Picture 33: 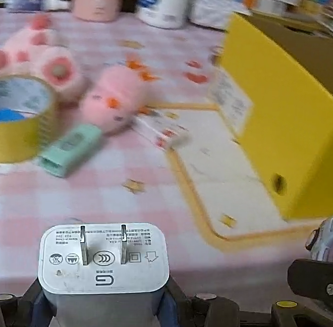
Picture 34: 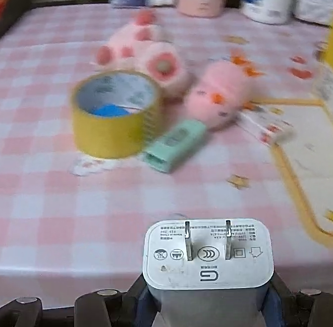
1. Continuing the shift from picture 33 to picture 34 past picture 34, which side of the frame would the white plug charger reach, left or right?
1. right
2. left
1
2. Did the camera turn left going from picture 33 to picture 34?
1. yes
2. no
1
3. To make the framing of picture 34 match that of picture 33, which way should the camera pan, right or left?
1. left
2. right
2
